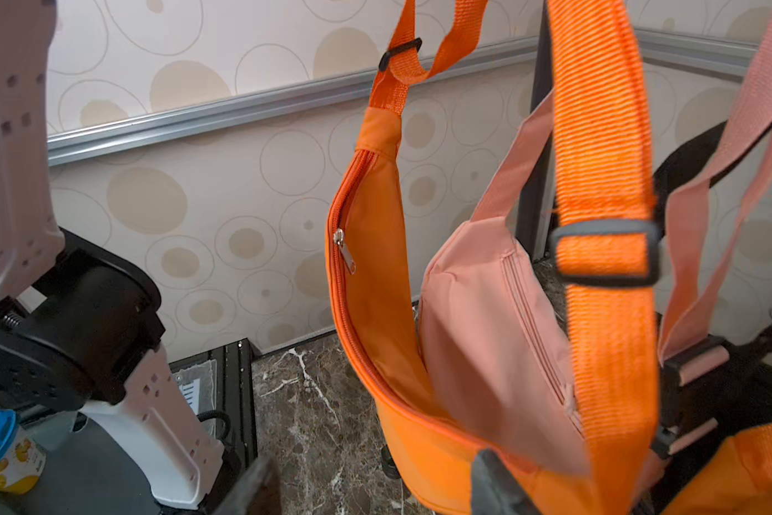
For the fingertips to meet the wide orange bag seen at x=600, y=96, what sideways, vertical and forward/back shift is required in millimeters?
59 mm right, then 80 mm up, then 45 mm forward
